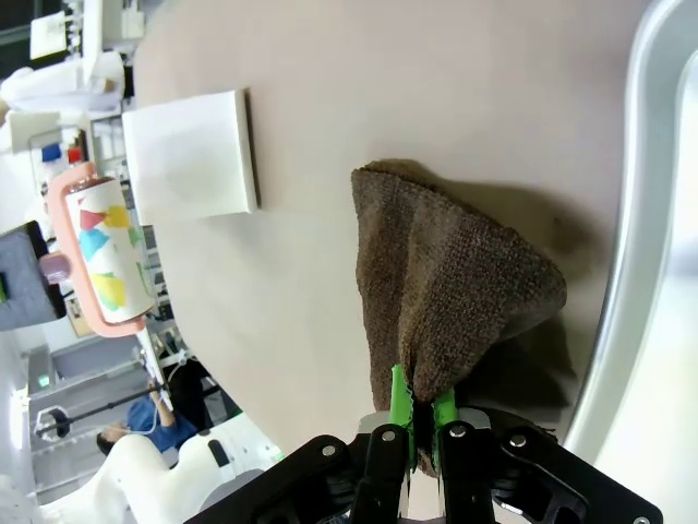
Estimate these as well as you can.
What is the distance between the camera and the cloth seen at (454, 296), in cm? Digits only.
12.1
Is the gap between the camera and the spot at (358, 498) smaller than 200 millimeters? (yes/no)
Yes.
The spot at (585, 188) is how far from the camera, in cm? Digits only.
13.0
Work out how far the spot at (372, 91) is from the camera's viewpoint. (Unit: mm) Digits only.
199
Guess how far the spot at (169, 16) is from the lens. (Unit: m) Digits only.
0.397
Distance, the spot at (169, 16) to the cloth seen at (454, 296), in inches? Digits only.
19.7
